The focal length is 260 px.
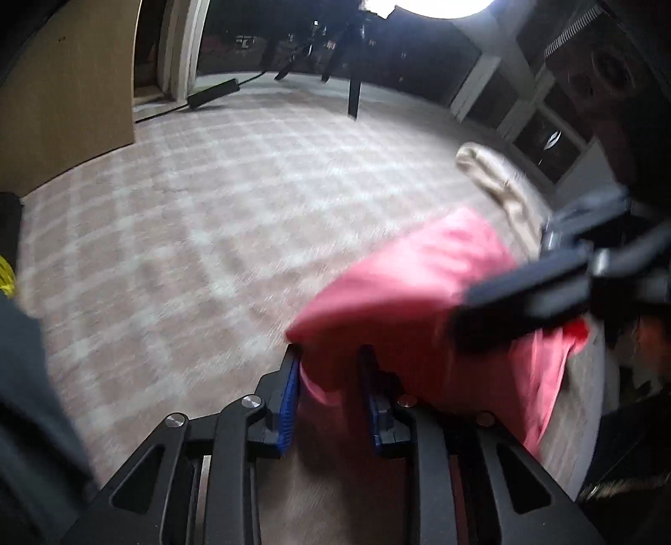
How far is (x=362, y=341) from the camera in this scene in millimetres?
99

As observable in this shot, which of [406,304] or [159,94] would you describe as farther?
[159,94]

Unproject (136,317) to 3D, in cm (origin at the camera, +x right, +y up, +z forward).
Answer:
(-10.9, -1.9, 11.2)

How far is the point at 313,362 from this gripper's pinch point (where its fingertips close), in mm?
22

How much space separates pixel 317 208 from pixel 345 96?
40.8cm

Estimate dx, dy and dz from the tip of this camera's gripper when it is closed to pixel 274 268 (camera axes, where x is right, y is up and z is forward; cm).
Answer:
(-3.7, 4.4, 2.9)

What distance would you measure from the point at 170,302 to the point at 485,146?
94.9cm

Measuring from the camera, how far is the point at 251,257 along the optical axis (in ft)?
0.52

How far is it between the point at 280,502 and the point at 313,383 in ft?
0.22

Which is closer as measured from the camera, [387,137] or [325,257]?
[325,257]

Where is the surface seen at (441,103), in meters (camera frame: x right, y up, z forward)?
(0.401, 0.663, 0.721)

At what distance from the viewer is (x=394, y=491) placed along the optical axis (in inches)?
4.14

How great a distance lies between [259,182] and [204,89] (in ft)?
0.89

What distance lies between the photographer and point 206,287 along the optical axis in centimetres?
13.8

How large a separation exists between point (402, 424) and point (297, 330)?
60 mm

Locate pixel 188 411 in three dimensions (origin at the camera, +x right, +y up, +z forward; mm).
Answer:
(-70, -62, 99)

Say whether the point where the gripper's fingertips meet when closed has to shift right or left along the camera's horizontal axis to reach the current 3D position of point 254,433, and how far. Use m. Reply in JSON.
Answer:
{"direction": "left", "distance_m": 0.023}

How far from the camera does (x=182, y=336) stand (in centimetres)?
11.8

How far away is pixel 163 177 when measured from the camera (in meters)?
0.17

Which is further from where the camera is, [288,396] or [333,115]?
[333,115]

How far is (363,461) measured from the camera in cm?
11.3

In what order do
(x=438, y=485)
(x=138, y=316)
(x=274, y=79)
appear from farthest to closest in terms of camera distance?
(x=274, y=79), (x=138, y=316), (x=438, y=485)

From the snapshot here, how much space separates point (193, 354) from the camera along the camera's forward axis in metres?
0.12

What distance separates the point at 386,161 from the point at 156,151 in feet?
0.88

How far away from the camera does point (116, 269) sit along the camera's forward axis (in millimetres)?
120

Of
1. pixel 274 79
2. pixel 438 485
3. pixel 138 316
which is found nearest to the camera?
pixel 438 485

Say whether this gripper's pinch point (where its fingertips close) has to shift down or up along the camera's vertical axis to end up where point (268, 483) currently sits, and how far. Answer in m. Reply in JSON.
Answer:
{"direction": "down", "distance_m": 0.062}
